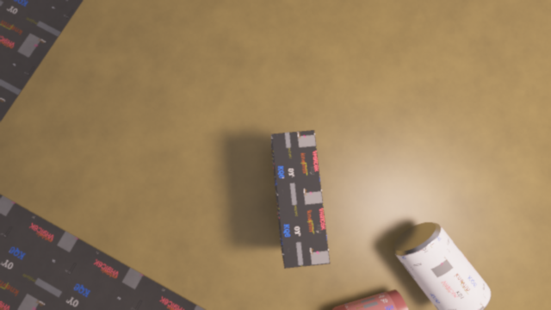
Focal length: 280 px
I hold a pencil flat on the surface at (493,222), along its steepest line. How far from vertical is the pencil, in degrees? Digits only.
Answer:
90
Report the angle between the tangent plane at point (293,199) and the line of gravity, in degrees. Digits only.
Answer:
90
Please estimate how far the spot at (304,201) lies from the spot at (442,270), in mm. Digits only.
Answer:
207
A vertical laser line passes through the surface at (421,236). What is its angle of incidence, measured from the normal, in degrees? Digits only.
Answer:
90
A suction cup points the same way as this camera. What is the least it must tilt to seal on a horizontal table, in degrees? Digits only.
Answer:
7
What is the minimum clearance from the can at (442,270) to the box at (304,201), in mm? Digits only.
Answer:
110
